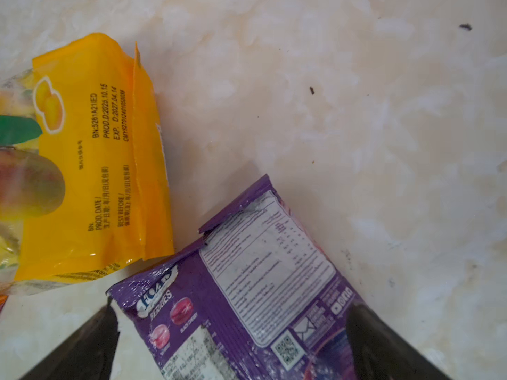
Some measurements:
Query: To crop the purple packet at [236, 312] out of the photo while keeping the yellow mango packet at [46, 207], which edge should you trim from: top or bottom? Format: JSON
Result: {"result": "bottom"}
Query: Suppose the frame were flipped horizontally; would the purple packet at [236, 312] then be leftward of the yellow mango packet at [46, 207]? Format: JSON
Result: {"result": "yes"}
Query: If you scatter-plot the objects' pixel coordinates on matplotlib's default y-up axes without inverting them, which of the purple packet at [236, 312] or the yellow mango packet at [46, 207] is plotted higher? Format: JSON
Result: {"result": "the purple packet"}
Query: To push the purple packet at [236, 312] toward the yellow mango packet at [46, 207], should I put my hand on the left or right side of the purple packet at [236, 312], as seen from the camera? Format: JSON
Result: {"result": "right"}
